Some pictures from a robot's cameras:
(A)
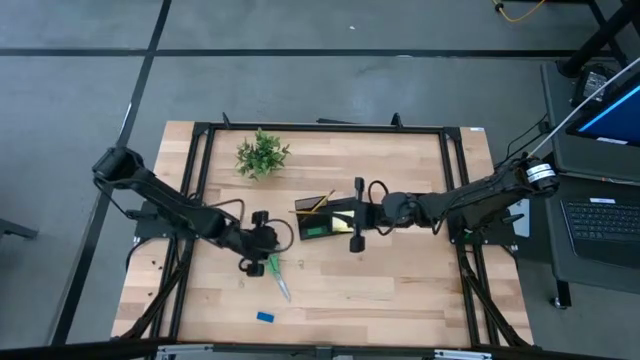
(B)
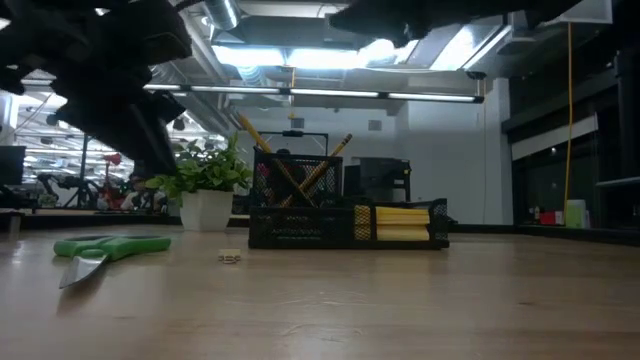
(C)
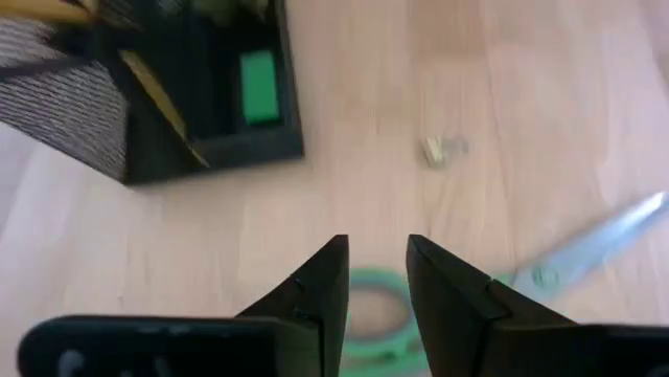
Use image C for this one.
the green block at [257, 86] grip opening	2.1 cm.
